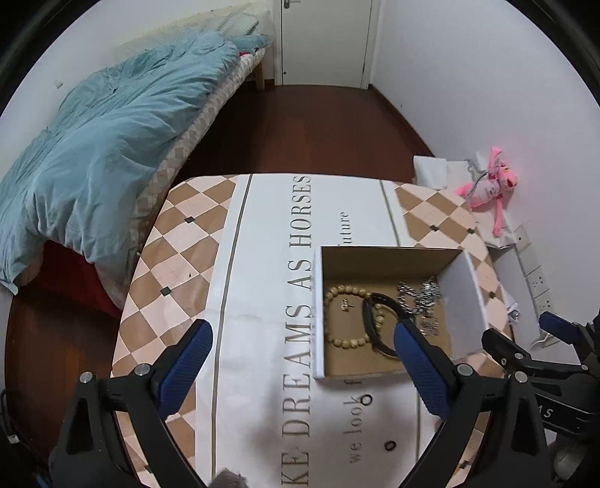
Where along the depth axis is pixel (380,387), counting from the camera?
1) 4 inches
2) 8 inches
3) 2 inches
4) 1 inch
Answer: 2)
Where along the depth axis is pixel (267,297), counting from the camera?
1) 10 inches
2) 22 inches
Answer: 1)
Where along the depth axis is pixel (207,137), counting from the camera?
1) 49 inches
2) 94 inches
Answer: 1)
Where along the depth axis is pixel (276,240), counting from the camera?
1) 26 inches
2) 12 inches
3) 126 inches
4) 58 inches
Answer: 2)
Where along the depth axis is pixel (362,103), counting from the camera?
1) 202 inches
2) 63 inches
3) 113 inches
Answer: 2)
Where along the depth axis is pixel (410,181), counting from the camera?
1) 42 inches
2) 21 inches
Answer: 1)
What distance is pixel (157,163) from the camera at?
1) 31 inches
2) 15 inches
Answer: 2)
